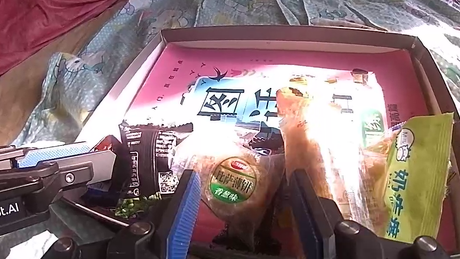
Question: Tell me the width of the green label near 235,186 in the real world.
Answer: 0.025 m.

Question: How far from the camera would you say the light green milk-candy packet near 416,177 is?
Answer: 0.113 m.

